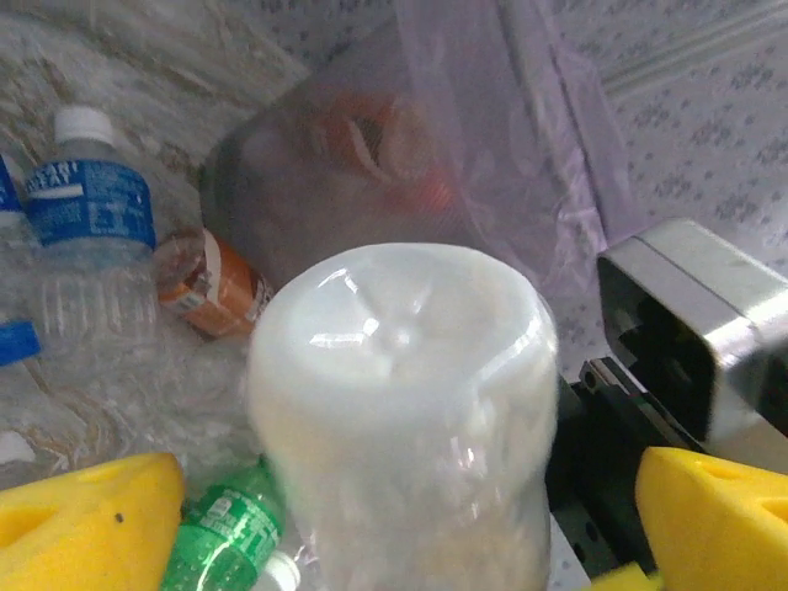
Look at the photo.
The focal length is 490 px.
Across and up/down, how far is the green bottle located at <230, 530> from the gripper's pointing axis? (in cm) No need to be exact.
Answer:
10 cm left, 18 cm down
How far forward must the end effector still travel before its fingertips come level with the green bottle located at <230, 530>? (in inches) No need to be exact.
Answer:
5 in
